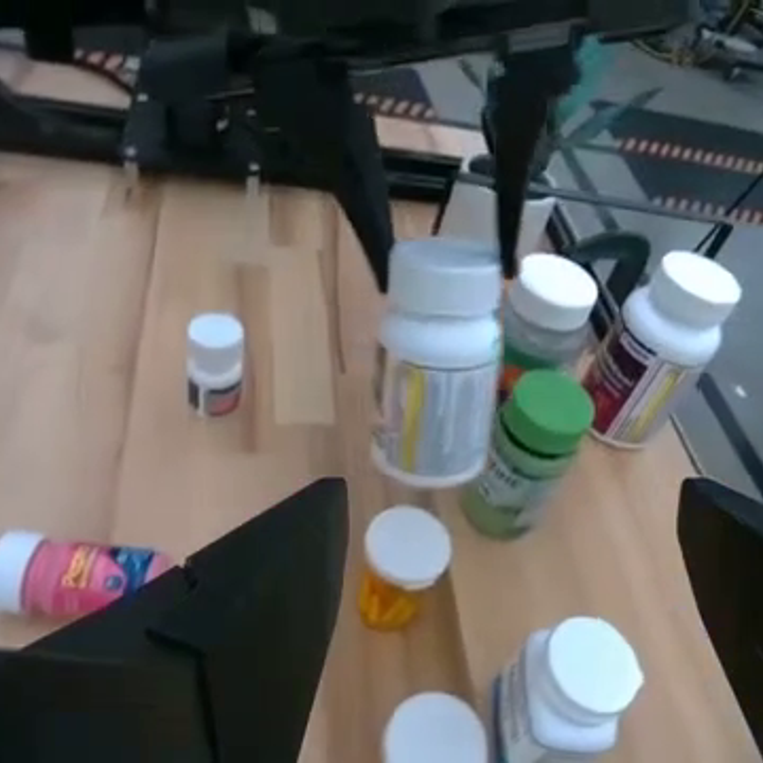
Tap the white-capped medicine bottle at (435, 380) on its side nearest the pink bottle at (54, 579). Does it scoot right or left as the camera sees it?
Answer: right
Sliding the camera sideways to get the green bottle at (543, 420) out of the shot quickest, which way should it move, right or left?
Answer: left
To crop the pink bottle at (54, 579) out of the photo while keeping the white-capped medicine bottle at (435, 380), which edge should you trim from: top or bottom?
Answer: bottom
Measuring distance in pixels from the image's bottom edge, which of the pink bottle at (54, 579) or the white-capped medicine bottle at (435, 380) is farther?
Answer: the white-capped medicine bottle
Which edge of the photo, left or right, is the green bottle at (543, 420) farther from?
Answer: left
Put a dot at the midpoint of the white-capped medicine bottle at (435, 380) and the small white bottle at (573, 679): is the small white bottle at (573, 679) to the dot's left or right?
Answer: right
